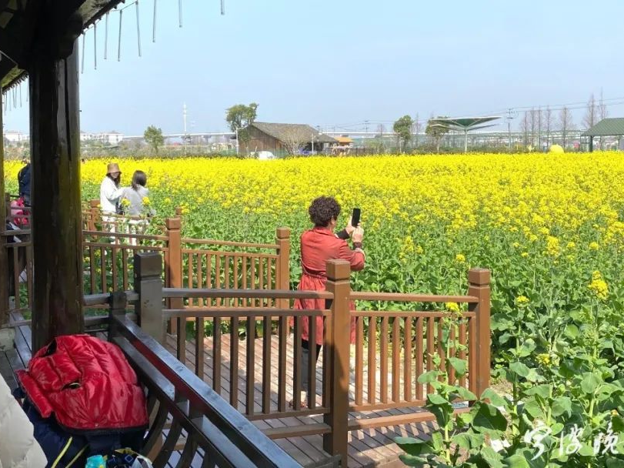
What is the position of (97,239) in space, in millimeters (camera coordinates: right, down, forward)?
(-2848, 77, 9558)

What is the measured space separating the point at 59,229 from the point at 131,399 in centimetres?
140

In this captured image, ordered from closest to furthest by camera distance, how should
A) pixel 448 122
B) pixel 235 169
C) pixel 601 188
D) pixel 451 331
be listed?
pixel 451 331, pixel 601 188, pixel 235 169, pixel 448 122

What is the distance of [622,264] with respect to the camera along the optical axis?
6836 mm

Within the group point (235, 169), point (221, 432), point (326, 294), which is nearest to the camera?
point (221, 432)

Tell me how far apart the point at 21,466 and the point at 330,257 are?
3725 millimetres

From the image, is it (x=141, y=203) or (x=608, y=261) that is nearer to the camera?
(x=608, y=261)

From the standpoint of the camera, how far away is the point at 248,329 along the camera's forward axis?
3964 millimetres

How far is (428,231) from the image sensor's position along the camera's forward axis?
948 centimetres

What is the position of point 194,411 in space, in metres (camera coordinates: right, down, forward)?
(-0.38, 0.57, 2.31)

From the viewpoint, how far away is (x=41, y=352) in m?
2.75

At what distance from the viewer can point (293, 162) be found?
25.8 metres

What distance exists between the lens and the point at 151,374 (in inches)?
107

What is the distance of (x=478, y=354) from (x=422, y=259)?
2952 millimetres

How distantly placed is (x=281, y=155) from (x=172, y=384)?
4271 centimetres

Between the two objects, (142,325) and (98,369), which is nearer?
(98,369)

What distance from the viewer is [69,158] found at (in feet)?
11.6

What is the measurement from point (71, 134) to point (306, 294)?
1.61 meters

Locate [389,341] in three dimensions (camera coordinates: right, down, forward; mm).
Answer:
(869, 1200, 8024)

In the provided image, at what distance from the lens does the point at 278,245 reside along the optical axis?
7656mm

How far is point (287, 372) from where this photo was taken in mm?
6627

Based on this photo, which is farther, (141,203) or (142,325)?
(141,203)

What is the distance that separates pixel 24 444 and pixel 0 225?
475 centimetres
